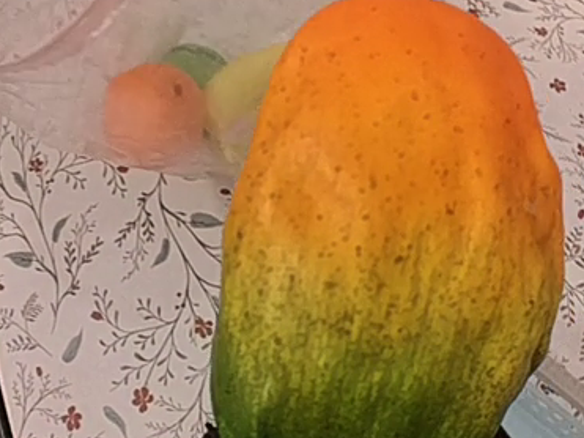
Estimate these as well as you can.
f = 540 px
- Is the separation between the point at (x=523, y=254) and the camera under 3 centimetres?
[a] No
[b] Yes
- a
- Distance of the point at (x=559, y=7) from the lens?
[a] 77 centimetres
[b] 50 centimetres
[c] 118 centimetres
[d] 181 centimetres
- b
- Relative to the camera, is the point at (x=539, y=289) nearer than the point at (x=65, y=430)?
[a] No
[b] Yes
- b
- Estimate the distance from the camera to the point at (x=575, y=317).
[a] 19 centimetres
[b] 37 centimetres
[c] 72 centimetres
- b
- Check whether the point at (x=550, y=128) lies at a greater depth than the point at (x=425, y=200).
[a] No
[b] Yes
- b
